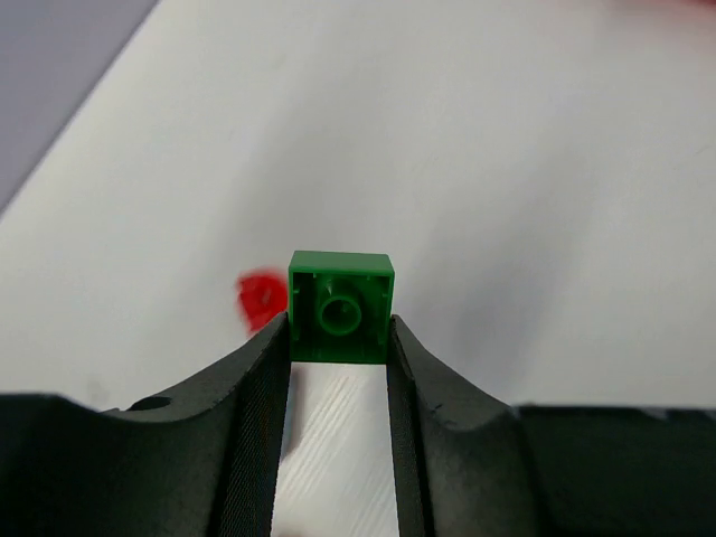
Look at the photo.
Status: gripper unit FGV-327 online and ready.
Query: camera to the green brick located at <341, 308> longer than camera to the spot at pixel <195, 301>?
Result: No.
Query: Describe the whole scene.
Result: Two dark gripper fingers reach in from the bottom corners and pinch a small green toy brick between their tips. Behind it is an out-of-focus whitish surface with soft shadows, a blurry red object and a partly hidden greyish one. A grey area fills the top left corner, and a blurred patch of red shows at the top right.
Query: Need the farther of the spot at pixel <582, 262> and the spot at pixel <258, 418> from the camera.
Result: In terms of distance to the camera, between the spot at pixel <582, 262> and the spot at pixel <258, 418> the larger belongs to the spot at pixel <582, 262>.
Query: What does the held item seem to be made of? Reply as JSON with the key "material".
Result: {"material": "plastic"}
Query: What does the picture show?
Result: A black two-fingered gripper holds a small toy brick, its hollow underside facing the camera, above a blurry pale surface.
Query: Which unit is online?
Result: The unit online is FGV-327.
